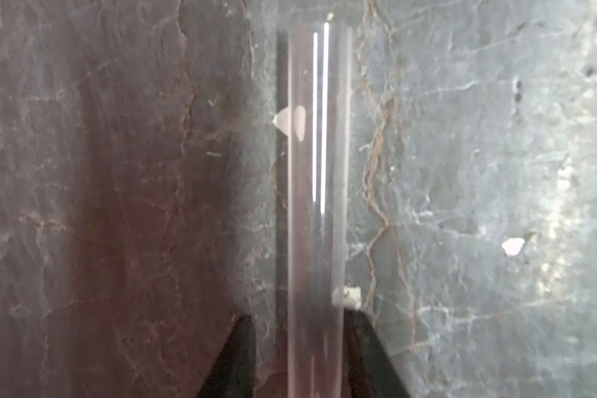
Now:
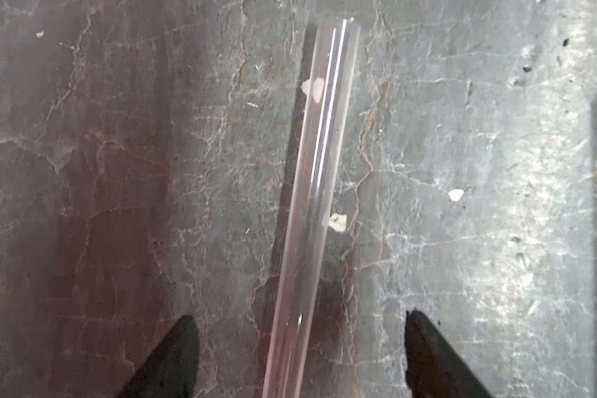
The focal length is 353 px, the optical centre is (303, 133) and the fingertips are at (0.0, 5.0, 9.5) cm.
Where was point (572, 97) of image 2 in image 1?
out of view
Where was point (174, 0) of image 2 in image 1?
[91, 29]
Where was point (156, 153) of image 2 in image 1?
[105, 231]
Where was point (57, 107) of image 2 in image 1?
out of view
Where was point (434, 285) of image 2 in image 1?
[495, 371]
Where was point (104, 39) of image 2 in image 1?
[17, 94]
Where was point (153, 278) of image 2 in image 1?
[130, 383]
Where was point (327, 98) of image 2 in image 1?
[318, 134]
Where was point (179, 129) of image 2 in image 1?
[127, 197]
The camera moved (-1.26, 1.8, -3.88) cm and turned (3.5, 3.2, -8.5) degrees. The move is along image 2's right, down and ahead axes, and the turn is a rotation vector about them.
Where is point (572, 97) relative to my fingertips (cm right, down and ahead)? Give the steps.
In image 1: out of view, so can't triangulate
Depth ≈ 12.0 cm
Right of the camera = (x - centre x) · depth / focal length = (572 - 303) · 12.0 / 353 = 9.1 cm
Down from the camera = (y - centre y) · depth / focal length = (97 - 133) · 12.0 / 353 = -1.2 cm
Offset = (right, down, depth) - fingertips = (9.1, -1.2, 12.0) - (0.0, 5.0, 9.5) = (9.1, -6.2, 2.5) cm
Between the fingers? no
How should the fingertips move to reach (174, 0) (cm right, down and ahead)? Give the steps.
In image 1: (91, 29)
Lens distortion: small
Without the rotation = (91, 29) rotated by (-3.5, -3.2, 8.5) degrees = (84, 17)
Shift in x = 84 - 174 = -90 px
Pixels from centre = 84 - 303 = -219 px
Depth = (focal length · move right - pixels from centre · move ahead) / shift = (353 · (-1.26) - (-219) · (-3.88)) / (-90) = (-444.78 - 849.72) / (-90) = -1294.5 / (-90) = 14.4 cm
Right of the camera ≈ -5.3 cm
Down from the camera ≈ -5.1 cm
Offset = (right, down, depth) - fingertips = (-5.3, -5.1, 14.4) - (0.0, 5.0, 9.5) = (-5.3, -10.1, 4.9) cm
Between the fingers? no
